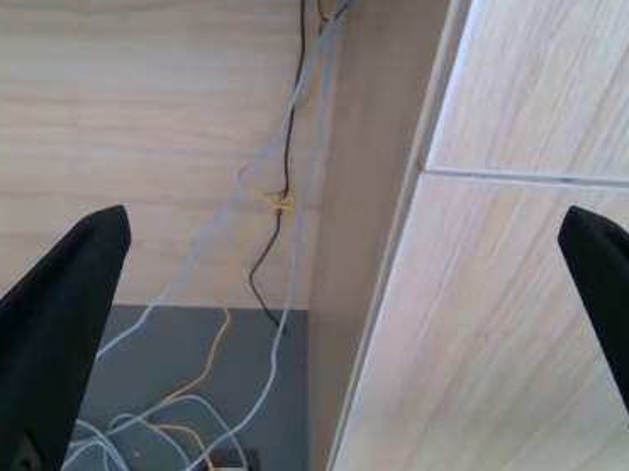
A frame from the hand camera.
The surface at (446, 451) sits 0.623 m from the camera.
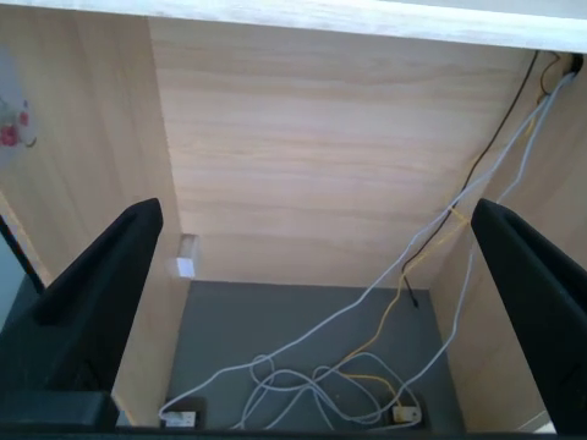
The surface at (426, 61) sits 0.754 m from the camera.
